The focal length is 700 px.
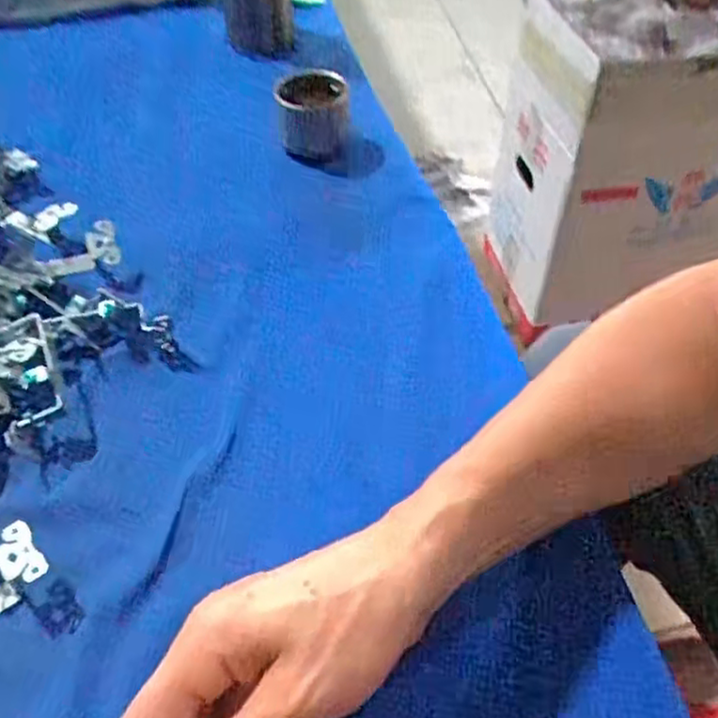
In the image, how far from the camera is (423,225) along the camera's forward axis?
1.780ft

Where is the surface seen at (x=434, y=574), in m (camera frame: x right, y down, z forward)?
(0.031, 0.090, 0.289)

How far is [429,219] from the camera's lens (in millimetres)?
542

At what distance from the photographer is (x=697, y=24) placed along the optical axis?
0.984m

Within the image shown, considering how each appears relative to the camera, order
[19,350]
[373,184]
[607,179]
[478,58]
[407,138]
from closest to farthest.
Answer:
[19,350]
[373,184]
[607,179]
[407,138]
[478,58]

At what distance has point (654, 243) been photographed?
3.878 feet

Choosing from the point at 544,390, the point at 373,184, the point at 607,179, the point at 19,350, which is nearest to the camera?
the point at 544,390

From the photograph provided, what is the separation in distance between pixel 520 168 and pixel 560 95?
166 mm

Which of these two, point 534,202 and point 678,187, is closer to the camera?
point 678,187

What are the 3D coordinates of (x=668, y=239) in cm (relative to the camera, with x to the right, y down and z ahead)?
(52.1, -20.2, 117.1)

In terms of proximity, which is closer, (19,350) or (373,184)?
(19,350)

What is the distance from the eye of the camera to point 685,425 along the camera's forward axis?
1.188 ft

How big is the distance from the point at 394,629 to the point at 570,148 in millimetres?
986

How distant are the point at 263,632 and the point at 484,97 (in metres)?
2.604

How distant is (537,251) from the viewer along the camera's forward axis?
142.2cm

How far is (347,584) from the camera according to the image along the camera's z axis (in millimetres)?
273

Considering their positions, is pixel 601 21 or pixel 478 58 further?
pixel 478 58

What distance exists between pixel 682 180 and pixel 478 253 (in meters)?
0.382

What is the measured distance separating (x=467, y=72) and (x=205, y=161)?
6.475 ft

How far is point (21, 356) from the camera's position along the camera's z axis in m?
0.419

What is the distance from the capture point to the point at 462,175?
1802mm

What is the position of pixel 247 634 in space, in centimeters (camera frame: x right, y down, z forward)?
(-4.1, 10.2, 25.7)

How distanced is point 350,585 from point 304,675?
36 mm
